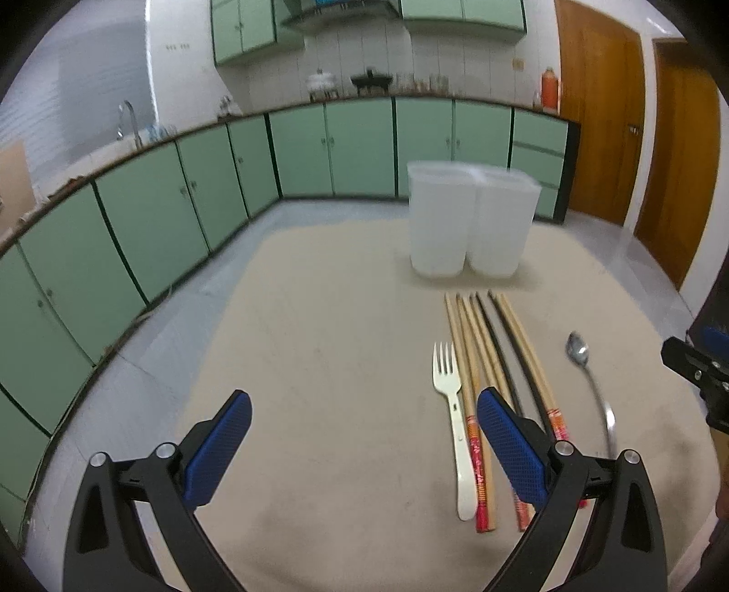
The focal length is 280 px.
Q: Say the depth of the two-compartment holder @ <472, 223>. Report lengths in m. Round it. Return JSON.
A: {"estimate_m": 0.28}
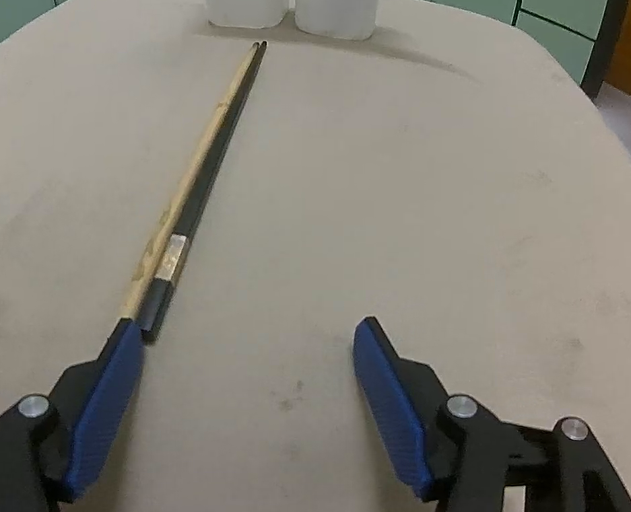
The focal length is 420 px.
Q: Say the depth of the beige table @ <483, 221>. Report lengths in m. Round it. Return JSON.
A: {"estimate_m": 0.17}
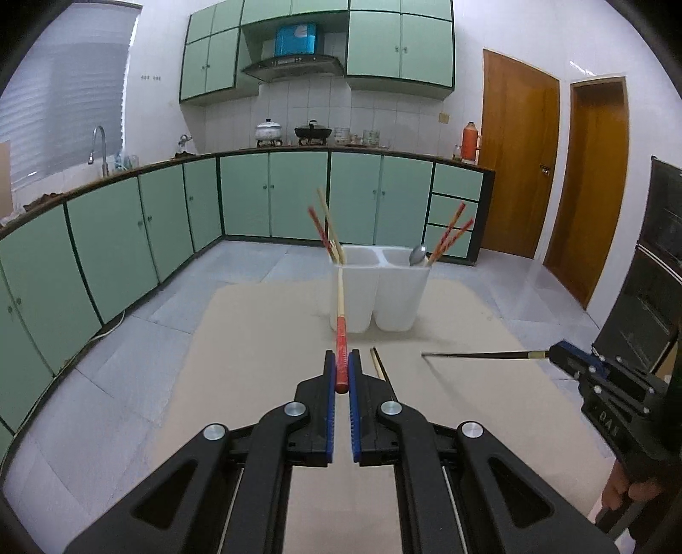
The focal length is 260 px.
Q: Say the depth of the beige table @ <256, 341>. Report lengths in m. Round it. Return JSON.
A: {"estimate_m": 0.38}
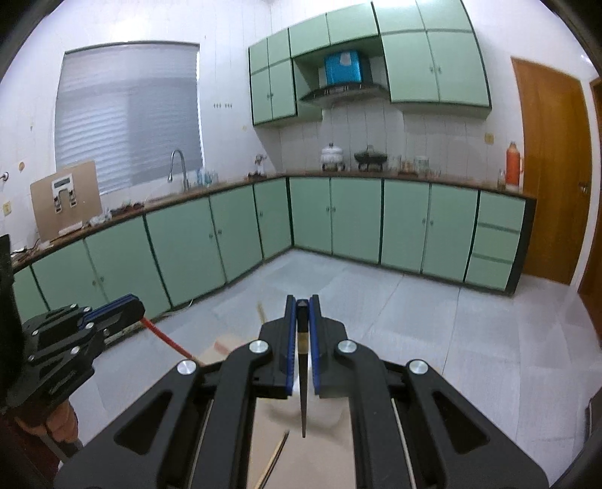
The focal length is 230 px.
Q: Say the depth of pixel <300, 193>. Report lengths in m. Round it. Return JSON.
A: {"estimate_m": 2.10}
